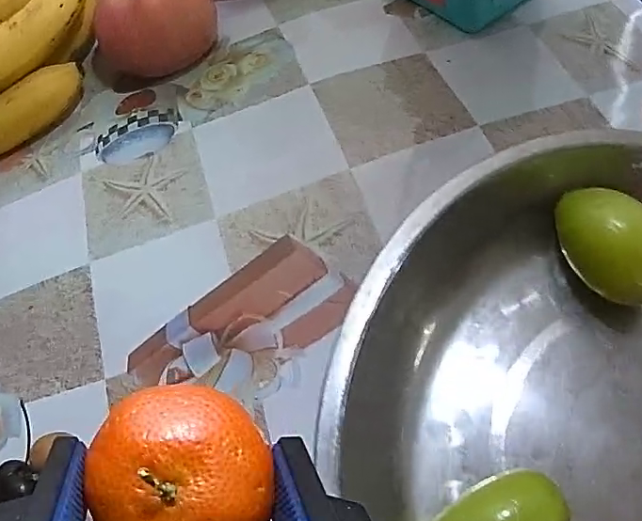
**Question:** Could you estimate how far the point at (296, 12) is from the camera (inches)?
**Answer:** It's 13.1 in away.

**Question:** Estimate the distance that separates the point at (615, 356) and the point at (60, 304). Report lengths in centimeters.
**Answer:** approx 25.0 cm

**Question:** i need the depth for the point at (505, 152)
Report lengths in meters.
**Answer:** It's about 0.219 m away.

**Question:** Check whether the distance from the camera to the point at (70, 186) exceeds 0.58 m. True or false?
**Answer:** False

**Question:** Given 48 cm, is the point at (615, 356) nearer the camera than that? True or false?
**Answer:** True

